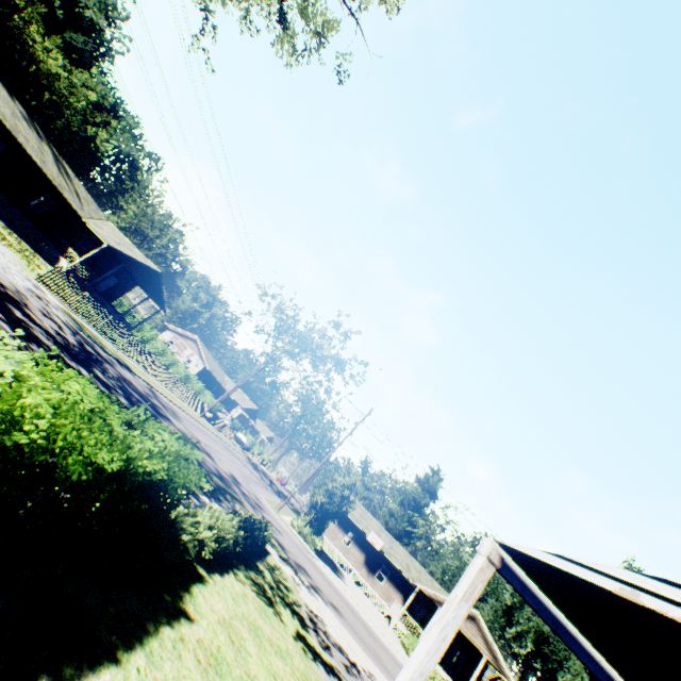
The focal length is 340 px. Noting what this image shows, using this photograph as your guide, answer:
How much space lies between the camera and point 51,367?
3188mm

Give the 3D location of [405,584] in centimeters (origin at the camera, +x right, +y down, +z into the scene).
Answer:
(717, 2676, 3731)

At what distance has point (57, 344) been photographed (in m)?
11.9

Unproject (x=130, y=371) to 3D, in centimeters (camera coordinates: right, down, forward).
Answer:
(-1276, 191, 2067)

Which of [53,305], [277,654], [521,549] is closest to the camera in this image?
[521,549]

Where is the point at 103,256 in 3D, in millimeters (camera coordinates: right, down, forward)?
(-24314, -8578, 34969)

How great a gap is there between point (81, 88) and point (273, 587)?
79367 mm

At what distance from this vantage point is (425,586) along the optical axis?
1286 inches

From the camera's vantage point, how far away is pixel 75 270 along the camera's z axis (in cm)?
2888

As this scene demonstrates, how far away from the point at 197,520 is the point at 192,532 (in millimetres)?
420

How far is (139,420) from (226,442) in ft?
120

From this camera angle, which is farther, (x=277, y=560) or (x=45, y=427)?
(x=277, y=560)

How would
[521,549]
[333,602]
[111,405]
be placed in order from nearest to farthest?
[111,405]
[521,549]
[333,602]

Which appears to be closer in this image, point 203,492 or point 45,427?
point 45,427

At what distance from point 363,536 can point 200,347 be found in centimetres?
3721

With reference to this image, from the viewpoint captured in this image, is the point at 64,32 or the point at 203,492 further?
the point at 64,32

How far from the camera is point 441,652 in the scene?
514 centimetres

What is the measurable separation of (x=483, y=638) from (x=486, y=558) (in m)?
36.6

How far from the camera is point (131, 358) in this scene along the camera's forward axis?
25.1m

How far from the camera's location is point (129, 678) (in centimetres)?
386

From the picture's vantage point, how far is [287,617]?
396 inches

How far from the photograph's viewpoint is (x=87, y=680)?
343cm

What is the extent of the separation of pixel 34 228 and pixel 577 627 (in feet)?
133
